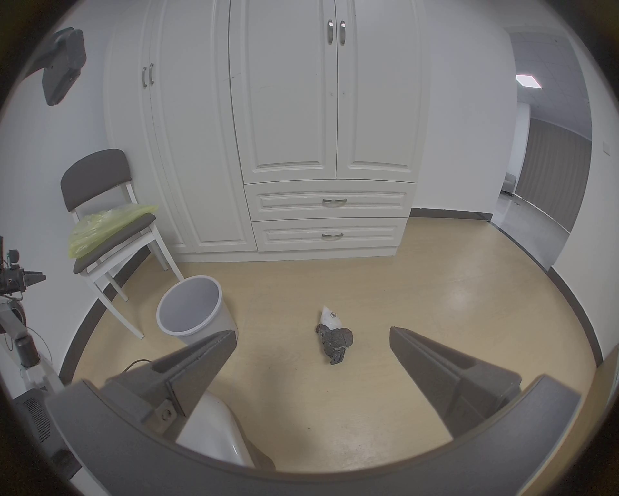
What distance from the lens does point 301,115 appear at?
1.695 feet

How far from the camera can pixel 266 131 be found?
1.792 ft

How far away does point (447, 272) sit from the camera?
2.667ft

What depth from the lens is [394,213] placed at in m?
0.77

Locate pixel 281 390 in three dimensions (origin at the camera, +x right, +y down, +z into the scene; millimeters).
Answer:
(-87, 446, 428)

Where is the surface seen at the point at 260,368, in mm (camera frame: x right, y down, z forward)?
(-169, 406, 484)

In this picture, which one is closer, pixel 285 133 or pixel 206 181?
pixel 285 133

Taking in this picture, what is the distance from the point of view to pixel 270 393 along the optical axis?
0.42m

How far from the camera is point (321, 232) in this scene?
2.710 feet

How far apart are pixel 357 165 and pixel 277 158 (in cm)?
32.9

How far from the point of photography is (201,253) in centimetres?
89.9

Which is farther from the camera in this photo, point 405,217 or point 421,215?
point 421,215

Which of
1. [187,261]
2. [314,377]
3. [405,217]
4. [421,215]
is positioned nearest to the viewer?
[314,377]

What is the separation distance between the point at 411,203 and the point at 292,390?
3.028 ft

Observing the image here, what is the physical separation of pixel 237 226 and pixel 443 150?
165.2 cm

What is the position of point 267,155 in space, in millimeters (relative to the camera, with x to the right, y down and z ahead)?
(-166, -375, 604)

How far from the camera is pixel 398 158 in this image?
2.006 feet

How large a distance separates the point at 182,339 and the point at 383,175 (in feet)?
3.08

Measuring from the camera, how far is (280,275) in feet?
2.79

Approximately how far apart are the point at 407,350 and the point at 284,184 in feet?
2.31

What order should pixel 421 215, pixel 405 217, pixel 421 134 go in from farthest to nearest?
1. pixel 421 215
2. pixel 405 217
3. pixel 421 134

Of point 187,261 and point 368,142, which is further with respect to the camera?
point 187,261

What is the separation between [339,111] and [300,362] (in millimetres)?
910
